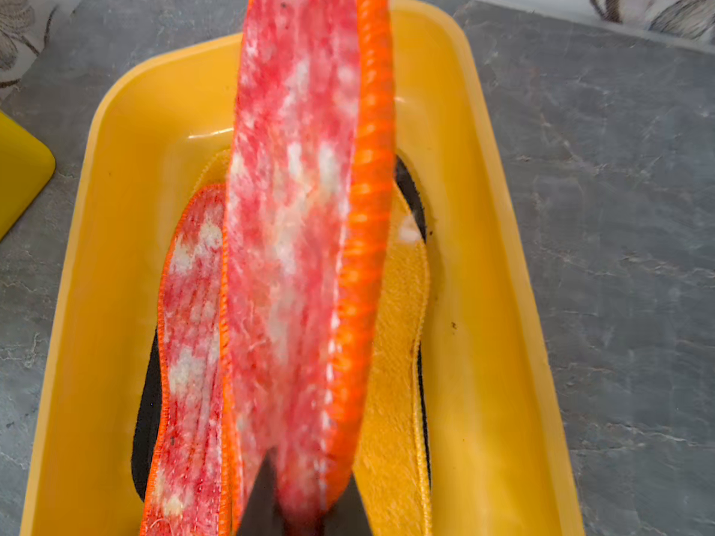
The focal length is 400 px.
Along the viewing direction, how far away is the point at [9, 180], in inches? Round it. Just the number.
12
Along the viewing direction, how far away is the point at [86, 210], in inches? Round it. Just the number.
9
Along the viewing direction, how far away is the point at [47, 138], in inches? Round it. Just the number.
14
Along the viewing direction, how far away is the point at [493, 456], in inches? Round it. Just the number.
9
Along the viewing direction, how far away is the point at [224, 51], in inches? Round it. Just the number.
10
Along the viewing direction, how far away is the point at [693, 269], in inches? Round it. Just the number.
10
